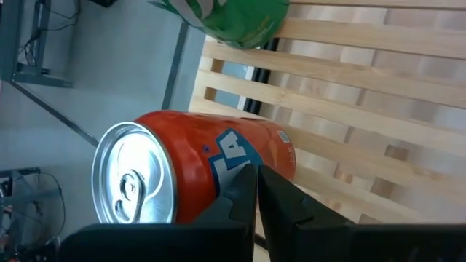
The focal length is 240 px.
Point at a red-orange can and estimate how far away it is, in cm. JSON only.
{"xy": [172, 156], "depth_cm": 9.5}
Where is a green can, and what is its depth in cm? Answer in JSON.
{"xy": [242, 22], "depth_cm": 15.1}
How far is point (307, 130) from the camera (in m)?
0.181
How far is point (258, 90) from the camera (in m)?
0.198
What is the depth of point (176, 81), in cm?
161.0
